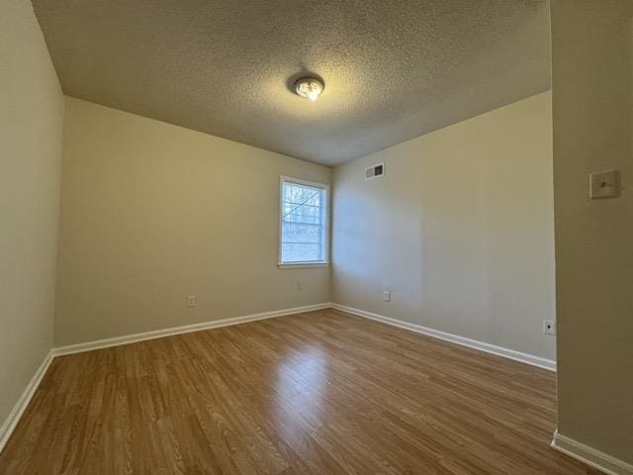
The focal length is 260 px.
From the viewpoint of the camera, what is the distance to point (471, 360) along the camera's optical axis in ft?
7.62

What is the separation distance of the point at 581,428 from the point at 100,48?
364 centimetres

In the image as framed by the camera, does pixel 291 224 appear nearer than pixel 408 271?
No

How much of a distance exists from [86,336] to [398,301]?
11.1 ft

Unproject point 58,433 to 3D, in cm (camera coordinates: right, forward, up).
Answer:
(-136, 136, -103)

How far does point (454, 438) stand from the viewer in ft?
4.42

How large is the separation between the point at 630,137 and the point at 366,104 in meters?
1.84

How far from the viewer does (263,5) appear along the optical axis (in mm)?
1484

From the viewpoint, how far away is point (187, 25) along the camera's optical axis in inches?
63.8

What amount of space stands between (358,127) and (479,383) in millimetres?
2685

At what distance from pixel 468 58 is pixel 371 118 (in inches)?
40.8

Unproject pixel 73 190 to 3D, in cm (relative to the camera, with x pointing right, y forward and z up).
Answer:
(-230, 245, 44)

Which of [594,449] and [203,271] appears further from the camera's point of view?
[203,271]

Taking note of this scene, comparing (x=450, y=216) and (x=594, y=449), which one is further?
(x=450, y=216)

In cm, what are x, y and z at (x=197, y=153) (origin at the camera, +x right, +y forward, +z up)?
(-145, 315, 102)

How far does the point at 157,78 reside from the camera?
215 cm

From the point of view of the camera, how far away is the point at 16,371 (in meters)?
1.49

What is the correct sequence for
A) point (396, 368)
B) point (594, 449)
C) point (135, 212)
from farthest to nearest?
1. point (135, 212)
2. point (396, 368)
3. point (594, 449)

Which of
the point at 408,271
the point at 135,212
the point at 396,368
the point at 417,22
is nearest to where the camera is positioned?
the point at 417,22

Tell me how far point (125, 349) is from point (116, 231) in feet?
3.87

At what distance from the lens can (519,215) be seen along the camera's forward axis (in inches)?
93.6

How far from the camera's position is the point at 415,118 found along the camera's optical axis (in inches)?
108

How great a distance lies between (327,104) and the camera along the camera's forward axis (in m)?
2.51
